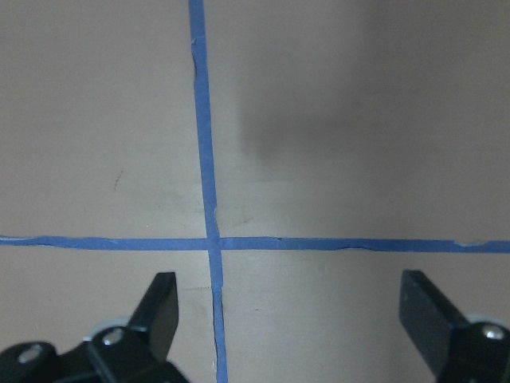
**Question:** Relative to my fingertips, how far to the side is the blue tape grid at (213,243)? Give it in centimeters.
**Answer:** About 5.2 cm left.

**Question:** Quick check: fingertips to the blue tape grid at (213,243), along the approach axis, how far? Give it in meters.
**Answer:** Around 0.123 m forward.

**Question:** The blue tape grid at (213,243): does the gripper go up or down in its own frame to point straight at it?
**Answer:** Move the gripper down.

